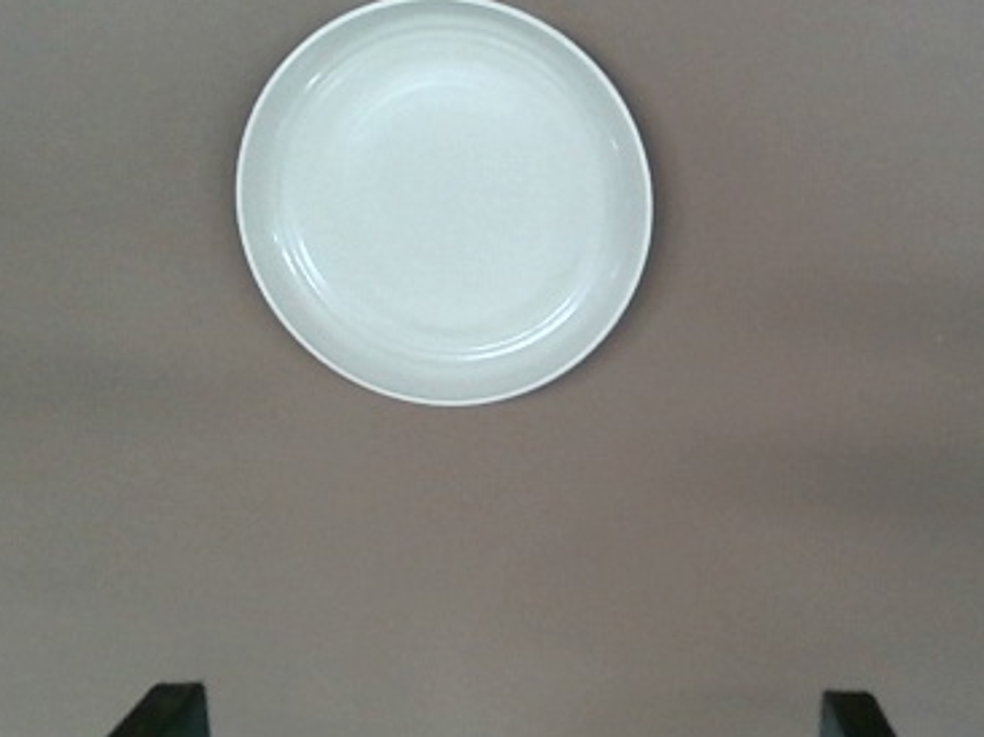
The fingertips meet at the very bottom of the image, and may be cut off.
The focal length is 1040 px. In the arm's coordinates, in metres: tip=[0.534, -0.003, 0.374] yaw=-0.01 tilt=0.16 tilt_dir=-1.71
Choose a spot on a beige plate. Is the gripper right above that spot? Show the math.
Beige plate: pixel (442, 200)
Where the gripper would land: (577, 256)
Offset right in the picture ≈ -0.066 m
Offset up in the picture ≈ 0.029 m
Picture right, in the arm's axes = (cos(yaw), sin(yaw)) = (cos(-0.01), sin(-0.01)) = (1.000, -0.010)
Picture up, in the arm's axes = (-sin(yaw), cos(yaw)) = (0.010, 1.000)
Move = offset right × picture right + offset up × picture up = -0.066 × (1.000, -0.010) + 0.029 × (0.010, 1.000) = (-0.066, 0.030) m
Target = tip + move = (0.534, -0.003) + (-0.066, 0.030) = (0.468, 0.027) m
Length of the move = √((-0.066)² + 0.030²) = 0.072 m
Lined up (within 0.02 m)? 0.072 ≥ 0.02, so no
